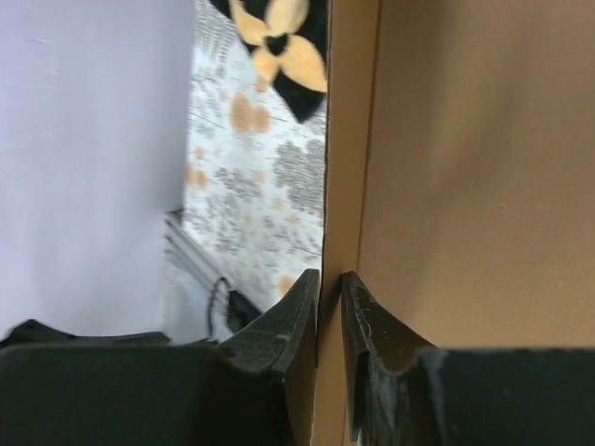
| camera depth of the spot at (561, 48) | 158 millimeters |
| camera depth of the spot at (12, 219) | 561 millimeters |
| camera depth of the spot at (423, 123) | 168 millimeters |
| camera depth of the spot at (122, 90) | 563 millimeters |
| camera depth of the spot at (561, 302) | 184 millimeters |
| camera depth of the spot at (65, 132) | 547 millimeters |
